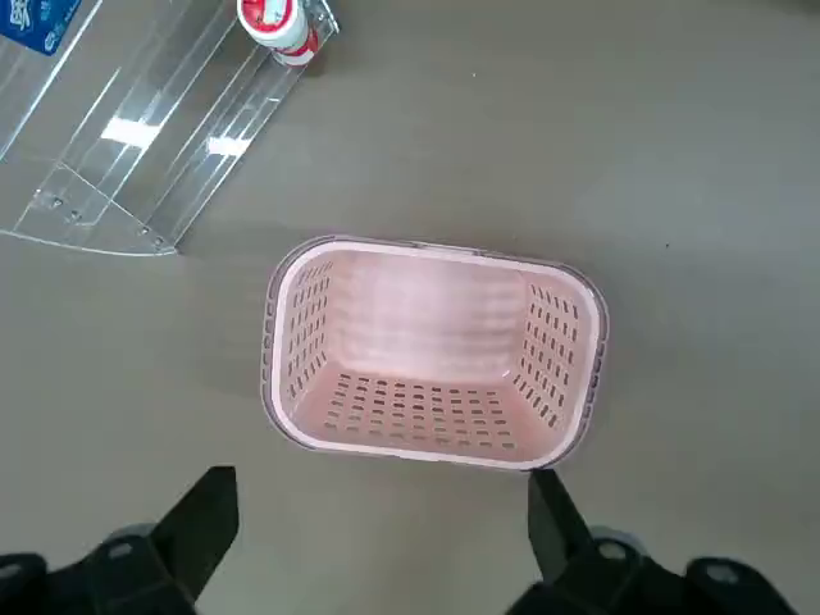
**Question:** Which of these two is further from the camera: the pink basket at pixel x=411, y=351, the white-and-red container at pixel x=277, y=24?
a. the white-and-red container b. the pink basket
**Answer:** b.

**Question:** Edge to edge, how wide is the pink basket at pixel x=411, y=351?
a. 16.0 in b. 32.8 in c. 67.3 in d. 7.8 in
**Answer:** d.

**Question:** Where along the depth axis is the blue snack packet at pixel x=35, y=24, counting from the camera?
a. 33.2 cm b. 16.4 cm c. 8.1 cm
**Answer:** a.

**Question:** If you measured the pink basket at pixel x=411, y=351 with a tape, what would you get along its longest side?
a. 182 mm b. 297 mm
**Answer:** b.

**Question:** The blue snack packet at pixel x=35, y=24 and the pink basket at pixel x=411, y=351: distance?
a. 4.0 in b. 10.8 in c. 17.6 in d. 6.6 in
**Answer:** c.

